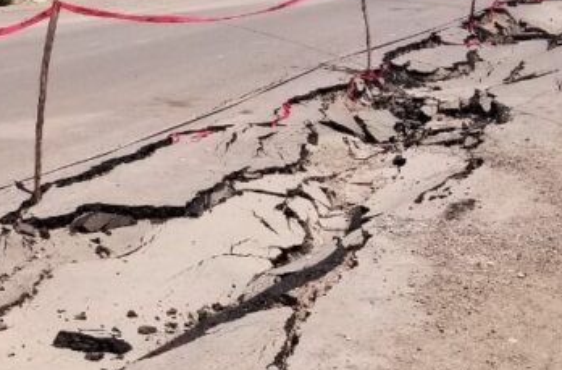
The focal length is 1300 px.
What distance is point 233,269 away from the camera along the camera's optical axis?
656cm

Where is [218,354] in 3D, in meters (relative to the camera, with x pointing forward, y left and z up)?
(5.31, 0.25, -0.69)

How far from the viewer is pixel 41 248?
674 cm

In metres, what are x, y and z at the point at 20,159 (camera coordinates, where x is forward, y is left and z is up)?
(8.77, 1.77, 0.18)

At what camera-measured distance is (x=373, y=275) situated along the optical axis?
21.1 ft

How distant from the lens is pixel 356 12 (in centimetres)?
1980

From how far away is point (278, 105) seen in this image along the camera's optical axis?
1094 cm

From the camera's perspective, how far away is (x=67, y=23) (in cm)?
1893

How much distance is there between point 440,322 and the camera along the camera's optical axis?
587 centimetres

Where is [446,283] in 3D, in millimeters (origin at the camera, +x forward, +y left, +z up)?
(6405, -790, -476)

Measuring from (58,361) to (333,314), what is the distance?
1.29 metres

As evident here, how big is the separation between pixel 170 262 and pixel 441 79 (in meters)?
6.89

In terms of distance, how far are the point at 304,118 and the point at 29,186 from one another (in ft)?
10.2

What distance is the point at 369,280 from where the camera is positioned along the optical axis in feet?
20.8

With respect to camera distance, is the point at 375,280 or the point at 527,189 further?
the point at 527,189

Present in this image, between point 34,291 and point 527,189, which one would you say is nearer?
point 34,291

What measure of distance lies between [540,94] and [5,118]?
4767 millimetres

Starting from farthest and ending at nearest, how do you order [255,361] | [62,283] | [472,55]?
[472,55], [62,283], [255,361]

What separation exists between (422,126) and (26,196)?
13.5 feet

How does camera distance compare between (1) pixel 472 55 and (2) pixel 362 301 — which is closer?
(2) pixel 362 301

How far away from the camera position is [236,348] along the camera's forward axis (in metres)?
5.38

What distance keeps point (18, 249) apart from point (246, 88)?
5655 millimetres

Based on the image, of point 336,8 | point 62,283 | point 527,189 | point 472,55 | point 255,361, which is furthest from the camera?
point 336,8
